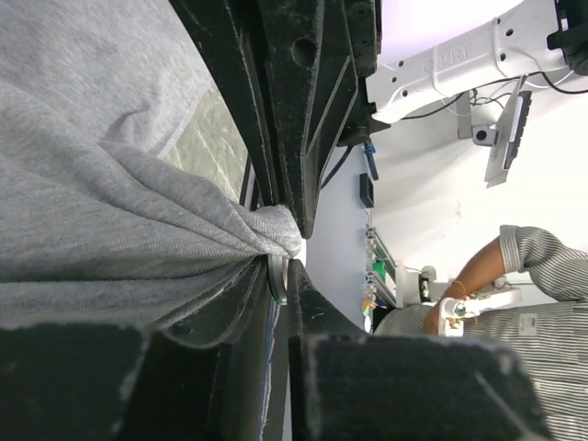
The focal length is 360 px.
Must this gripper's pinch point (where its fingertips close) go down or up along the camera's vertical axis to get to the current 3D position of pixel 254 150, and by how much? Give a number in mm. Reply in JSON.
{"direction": "up", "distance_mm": 45}

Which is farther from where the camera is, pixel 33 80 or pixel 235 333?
pixel 33 80

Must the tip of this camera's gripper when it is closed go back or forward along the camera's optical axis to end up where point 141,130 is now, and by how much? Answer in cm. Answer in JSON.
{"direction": "forward", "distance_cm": 14.3}

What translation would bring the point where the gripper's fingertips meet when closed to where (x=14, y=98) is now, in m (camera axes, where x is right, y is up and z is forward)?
(-0.132, 0.079, 0.027)

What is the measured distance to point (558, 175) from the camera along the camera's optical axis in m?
1.14

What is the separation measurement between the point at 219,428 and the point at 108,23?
31.0 cm

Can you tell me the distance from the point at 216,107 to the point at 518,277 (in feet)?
3.25

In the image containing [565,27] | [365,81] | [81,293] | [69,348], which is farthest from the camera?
[365,81]

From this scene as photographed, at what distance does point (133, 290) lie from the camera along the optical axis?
0.12m

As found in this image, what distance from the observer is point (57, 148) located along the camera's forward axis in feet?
0.51

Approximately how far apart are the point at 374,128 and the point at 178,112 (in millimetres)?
254

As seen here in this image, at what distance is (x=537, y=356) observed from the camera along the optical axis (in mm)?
895

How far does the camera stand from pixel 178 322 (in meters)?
0.08

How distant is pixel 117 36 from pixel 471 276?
0.98 m

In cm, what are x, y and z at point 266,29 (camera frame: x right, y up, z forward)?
(-0.8, 5.8, 10.7)

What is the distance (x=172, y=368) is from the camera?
0.151 feet

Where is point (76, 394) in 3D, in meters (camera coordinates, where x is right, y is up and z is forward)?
(-0.018, -0.015, 0.030)

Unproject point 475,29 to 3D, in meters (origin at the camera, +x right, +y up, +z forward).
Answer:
(0.191, 0.201, 0.371)

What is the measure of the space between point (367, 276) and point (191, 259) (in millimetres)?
805

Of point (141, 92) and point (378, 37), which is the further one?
point (141, 92)

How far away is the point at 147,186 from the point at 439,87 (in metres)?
0.36

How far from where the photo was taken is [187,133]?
346mm

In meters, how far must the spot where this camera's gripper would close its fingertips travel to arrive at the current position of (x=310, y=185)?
0.04

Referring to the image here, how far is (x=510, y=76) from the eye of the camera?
364 millimetres

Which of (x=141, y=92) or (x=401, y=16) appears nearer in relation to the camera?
(x=141, y=92)

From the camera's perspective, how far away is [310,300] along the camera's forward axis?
96 millimetres

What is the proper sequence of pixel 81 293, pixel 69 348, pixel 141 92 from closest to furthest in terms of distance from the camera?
1. pixel 69 348
2. pixel 81 293
3. pixel 141 92
